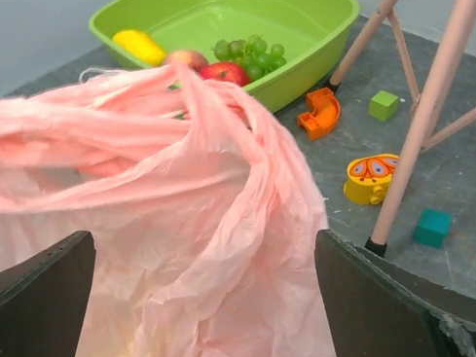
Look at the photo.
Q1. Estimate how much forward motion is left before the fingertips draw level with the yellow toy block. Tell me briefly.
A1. Approximately 20.0 cm.

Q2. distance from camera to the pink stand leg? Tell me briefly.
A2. I'd say 32.2 cm.

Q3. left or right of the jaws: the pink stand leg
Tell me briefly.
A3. Right!

